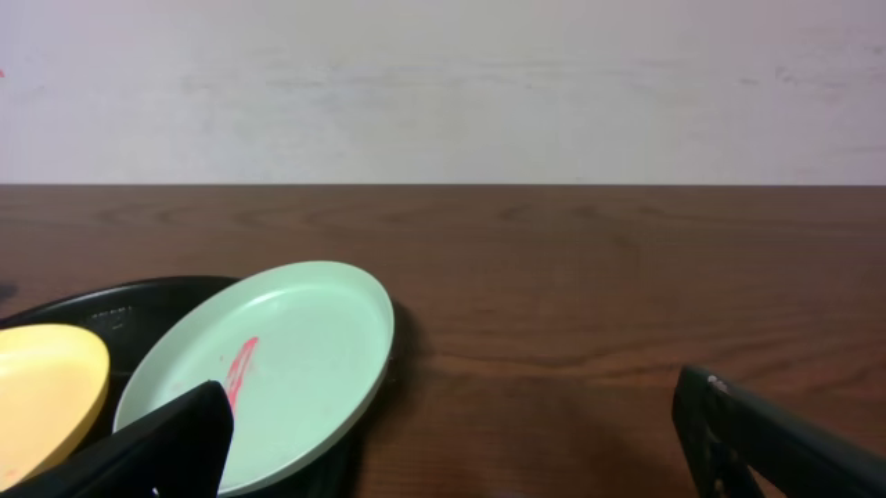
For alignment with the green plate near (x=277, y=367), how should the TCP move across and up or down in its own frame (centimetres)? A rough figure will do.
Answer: 11 centimetres left, 13 centimetres down
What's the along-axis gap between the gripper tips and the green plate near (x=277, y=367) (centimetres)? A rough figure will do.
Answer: 18 centimetres
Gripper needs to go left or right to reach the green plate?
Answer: left
